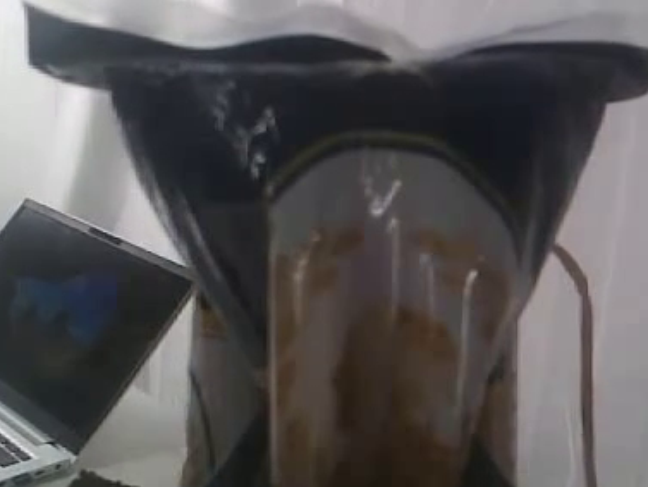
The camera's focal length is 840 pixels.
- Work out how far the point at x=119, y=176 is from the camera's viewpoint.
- 105.5 cm
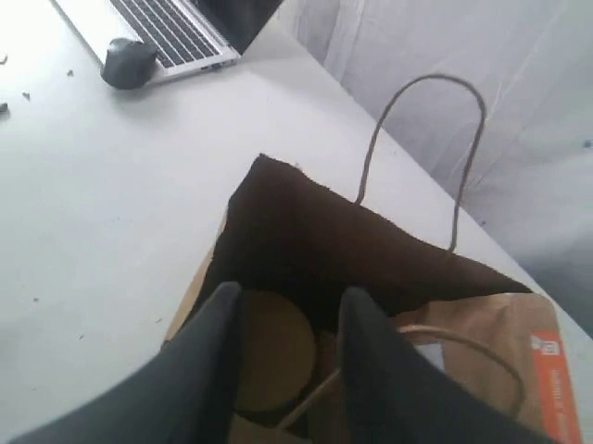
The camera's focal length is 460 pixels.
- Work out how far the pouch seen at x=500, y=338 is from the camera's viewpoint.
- 27.8 cm
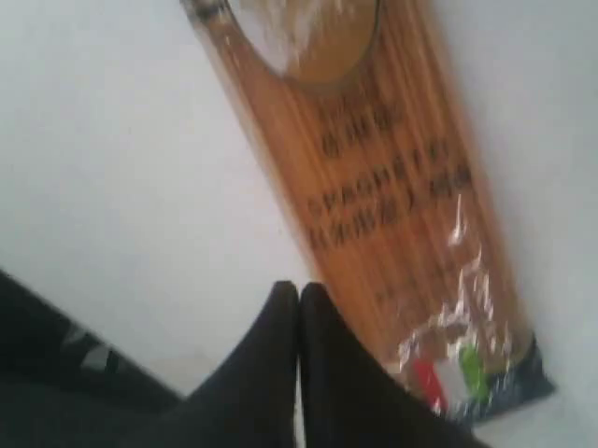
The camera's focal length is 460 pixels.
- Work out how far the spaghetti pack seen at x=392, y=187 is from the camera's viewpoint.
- 19.6 cm
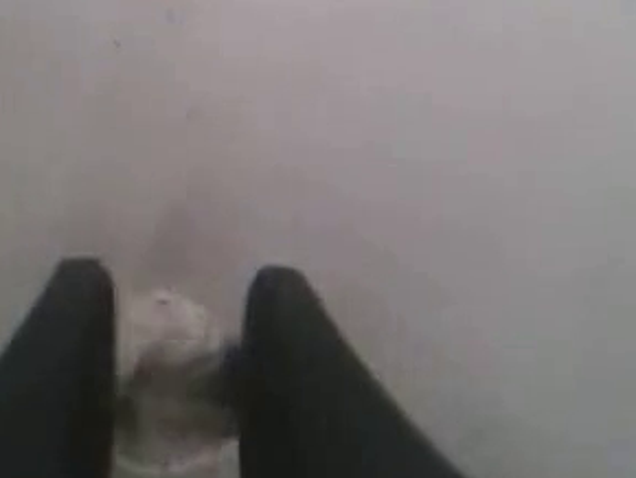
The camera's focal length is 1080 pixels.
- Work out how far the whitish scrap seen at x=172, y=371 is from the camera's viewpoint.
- 12.3 cm
